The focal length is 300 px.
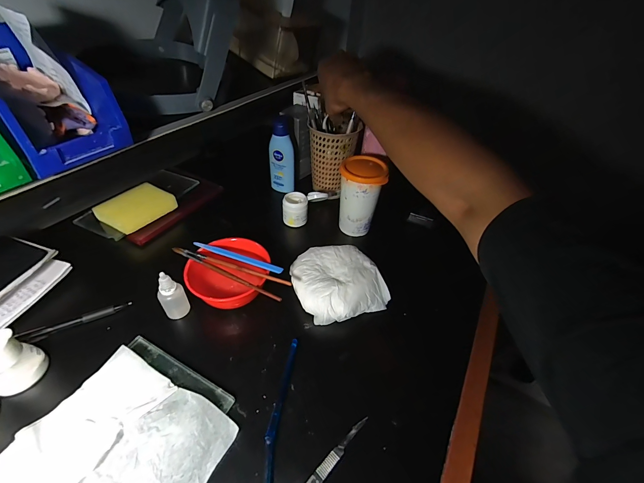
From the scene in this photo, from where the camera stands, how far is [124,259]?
49.2 cm

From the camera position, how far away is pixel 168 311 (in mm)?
394

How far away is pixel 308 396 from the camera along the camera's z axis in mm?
336

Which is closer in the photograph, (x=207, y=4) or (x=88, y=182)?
(x=207, y=4)

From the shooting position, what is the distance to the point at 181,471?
273mm

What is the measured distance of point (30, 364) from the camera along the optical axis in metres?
0.330

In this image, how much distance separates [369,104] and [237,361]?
0.356 meters

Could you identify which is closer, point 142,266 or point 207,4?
point 207,4

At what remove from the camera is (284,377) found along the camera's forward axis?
0.349 metres

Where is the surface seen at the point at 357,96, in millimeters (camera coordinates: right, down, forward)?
(46, -188, 382)

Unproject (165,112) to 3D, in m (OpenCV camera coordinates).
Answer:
(-0.227, -0.188, 0.426)

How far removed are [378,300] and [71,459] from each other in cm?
36.0

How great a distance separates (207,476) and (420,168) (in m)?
0.379

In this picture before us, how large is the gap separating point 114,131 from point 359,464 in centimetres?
43.4

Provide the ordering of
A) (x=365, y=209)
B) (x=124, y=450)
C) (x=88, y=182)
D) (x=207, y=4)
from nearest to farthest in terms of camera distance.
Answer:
(x=124, y=450), (x=207, y=4), (x=365, y=209), (x=88, y=182)

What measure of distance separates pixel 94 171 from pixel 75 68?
315 millimetres

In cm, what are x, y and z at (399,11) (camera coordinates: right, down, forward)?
(20.4, -60.5, 77.7)

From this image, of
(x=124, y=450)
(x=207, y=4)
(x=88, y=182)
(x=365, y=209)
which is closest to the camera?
(x=124, y=450)

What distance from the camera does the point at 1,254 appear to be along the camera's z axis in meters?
0.399

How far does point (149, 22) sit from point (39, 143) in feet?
1.137

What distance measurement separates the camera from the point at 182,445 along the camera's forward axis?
0.283 metres

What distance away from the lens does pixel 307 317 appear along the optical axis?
1.343ft

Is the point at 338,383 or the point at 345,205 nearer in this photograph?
the point at 338,383
